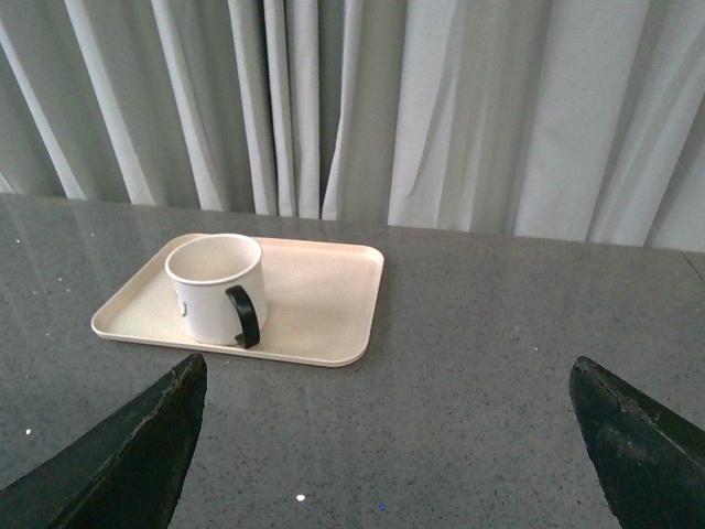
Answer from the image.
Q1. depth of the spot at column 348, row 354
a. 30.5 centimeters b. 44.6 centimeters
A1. b

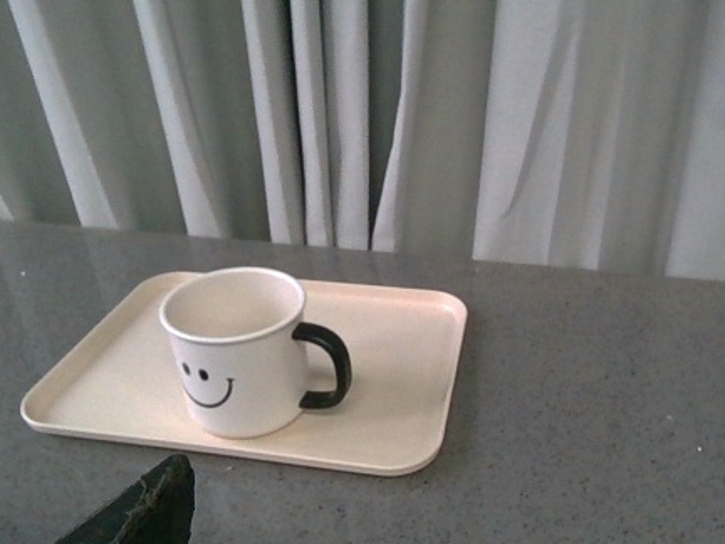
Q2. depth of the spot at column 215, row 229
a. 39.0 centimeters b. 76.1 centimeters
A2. b

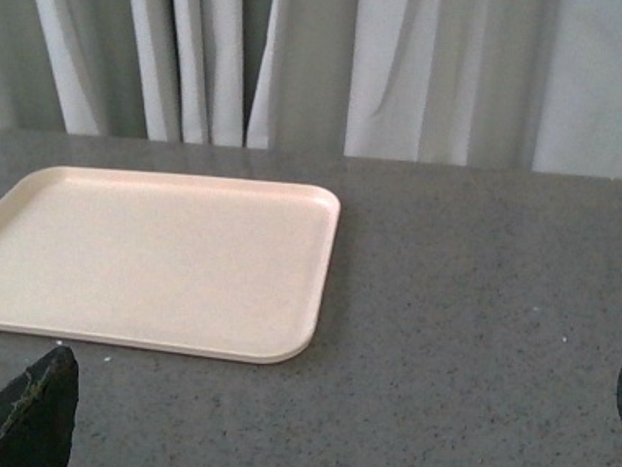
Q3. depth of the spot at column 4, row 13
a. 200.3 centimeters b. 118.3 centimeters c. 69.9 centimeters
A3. c

